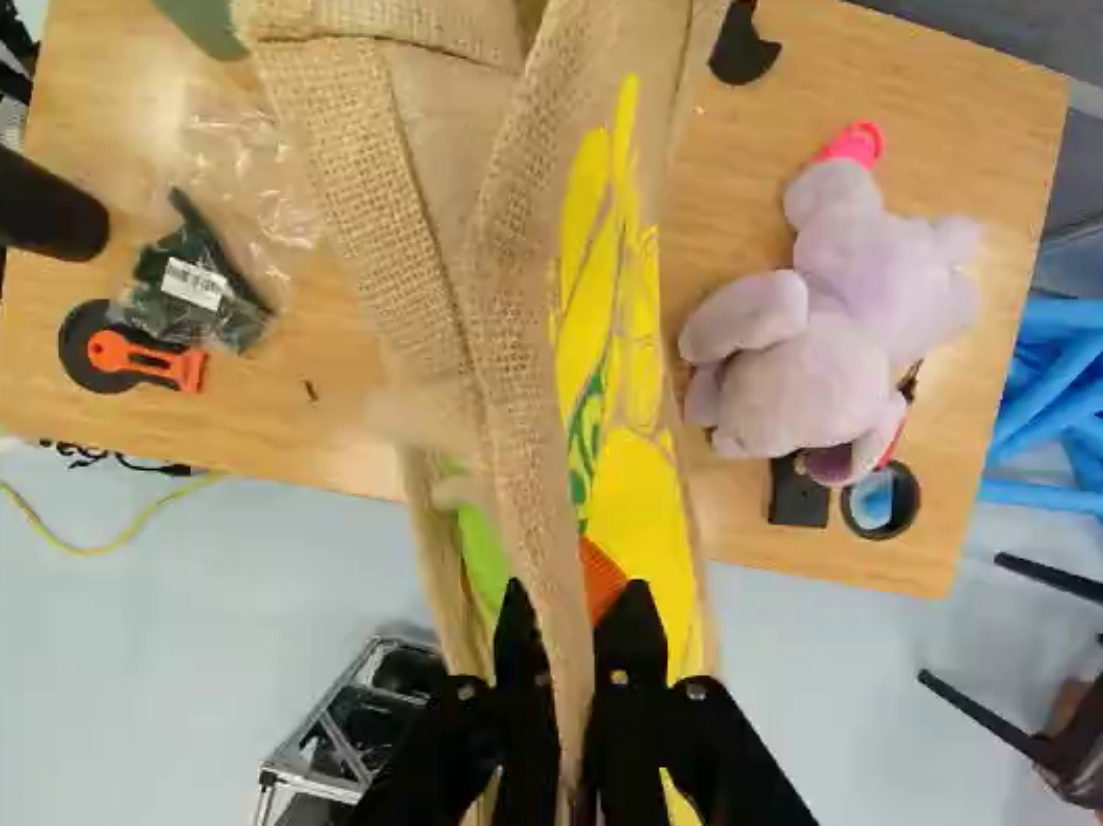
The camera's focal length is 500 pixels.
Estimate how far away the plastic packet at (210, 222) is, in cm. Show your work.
True size ≈ 15.1 cm
Edge pixels: (153, 198), (300, 260)
Apparent size = √((300 − 153)² + (260 − 198)²) = 160 px
Depth = focal length × true size ÷ apparent size = 500 × 15.1 ÷ 160 = 47.2 cm
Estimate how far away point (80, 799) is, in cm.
126.0
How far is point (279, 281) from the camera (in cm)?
49.8
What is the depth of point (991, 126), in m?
0.53
